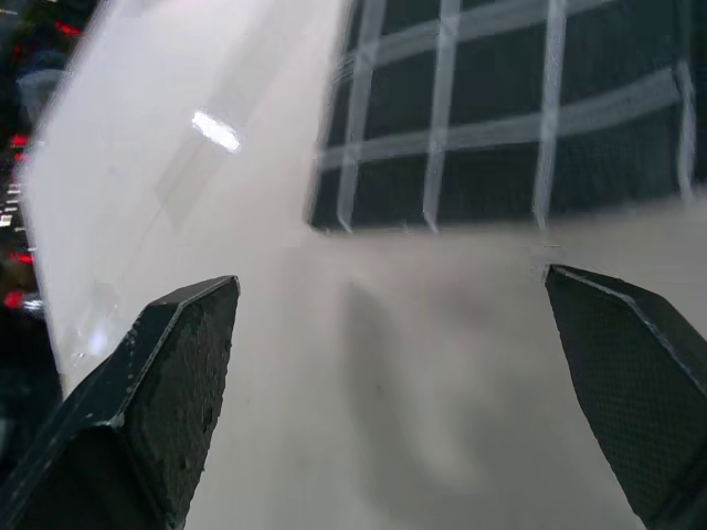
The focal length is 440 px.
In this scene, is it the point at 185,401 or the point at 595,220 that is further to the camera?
the point at 595,220

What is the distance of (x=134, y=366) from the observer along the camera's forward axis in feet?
0.20

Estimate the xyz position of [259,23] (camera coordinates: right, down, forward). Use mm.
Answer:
(-53, -134, 241)

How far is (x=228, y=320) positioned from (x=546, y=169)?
85 millimetres

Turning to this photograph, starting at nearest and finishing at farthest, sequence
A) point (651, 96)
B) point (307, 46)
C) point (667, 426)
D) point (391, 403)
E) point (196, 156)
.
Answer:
point (667, 426) < point (651, 96) < point (391, 403) < point (307, 46) < point (196, 156)

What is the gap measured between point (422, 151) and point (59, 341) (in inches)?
11.60

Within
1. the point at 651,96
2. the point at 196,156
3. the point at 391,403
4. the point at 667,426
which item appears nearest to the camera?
the point at 667,426

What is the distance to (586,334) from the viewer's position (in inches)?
3.25

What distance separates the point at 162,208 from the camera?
0.26 meters

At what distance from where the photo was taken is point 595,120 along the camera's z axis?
10.4 cm

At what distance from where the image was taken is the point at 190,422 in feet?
0.23

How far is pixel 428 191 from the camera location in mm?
133

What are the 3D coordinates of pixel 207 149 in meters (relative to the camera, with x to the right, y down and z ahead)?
(-0.081, -0.063, 0.240)

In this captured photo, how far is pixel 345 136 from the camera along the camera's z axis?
6.39 inches

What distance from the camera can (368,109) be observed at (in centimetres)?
15.8

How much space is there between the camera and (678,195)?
0.09 m

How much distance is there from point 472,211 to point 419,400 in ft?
0.18

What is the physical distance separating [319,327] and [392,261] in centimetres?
3.5

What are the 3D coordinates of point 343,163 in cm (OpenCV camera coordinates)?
(-0.4, -3.7, 16.0)

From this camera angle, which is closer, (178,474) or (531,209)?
(178,474)

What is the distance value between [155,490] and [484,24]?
5.72 inches

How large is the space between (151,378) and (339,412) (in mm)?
85
